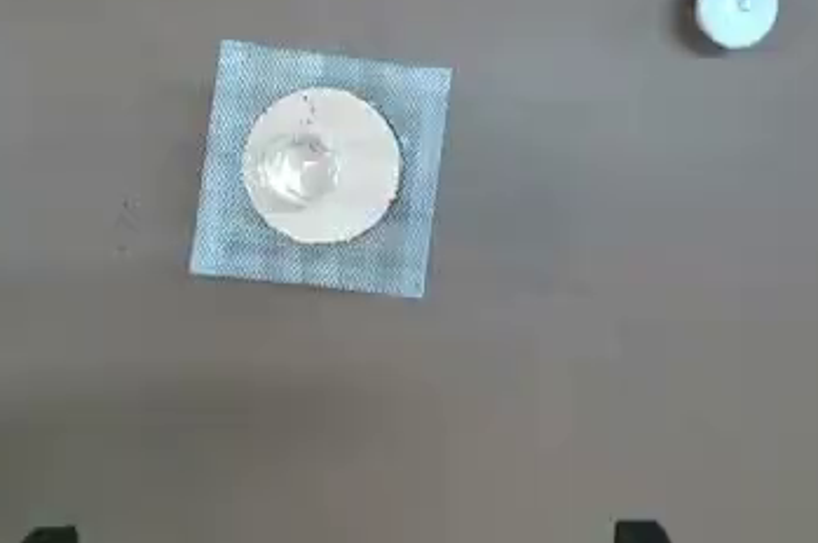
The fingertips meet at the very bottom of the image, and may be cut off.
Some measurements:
The z-distance from the camera to the small stand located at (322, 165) is 0.48 m.
Depth aside, aligning with the small stand needs a move of 0.04 m left and 0.04 m up.
